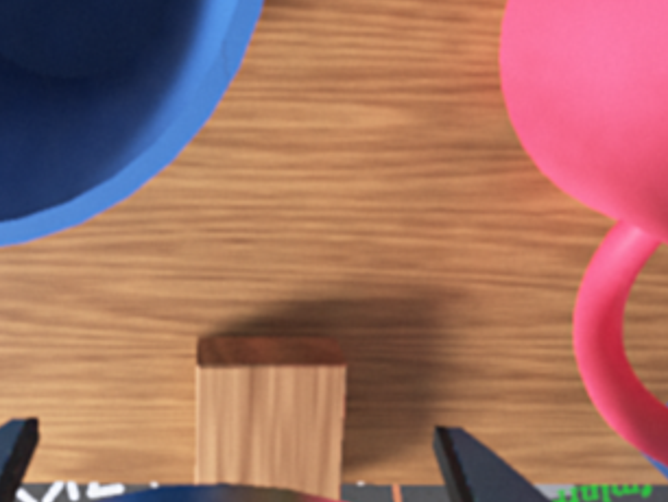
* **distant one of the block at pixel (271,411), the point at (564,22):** the block at pixel (271,411)
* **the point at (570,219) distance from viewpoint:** 8.6 in
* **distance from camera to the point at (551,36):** 6.9 in
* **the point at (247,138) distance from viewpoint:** 7.9 in
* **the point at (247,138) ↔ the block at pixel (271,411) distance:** 2.6 in
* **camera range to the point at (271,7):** 7.6 in
